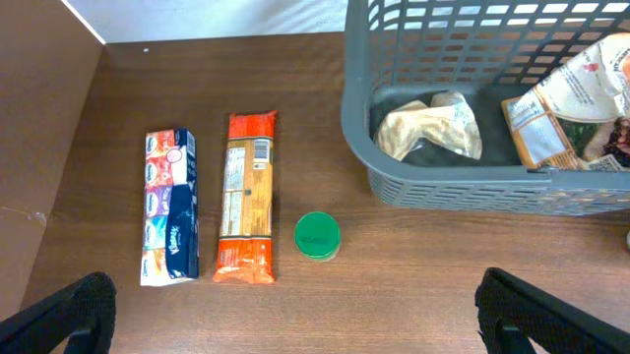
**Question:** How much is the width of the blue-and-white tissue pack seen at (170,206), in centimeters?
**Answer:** About 8.4 cm.

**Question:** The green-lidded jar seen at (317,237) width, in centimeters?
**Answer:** About 6.6 cm.

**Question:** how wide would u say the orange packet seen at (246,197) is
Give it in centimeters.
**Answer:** About 8.5 cm.

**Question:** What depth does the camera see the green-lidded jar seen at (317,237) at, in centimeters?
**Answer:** About 45.3 cm.

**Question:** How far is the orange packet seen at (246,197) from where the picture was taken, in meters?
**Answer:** About 0.542 m.

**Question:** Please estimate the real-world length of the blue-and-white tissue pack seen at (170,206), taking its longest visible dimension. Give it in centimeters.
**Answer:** About 26.4 cm.

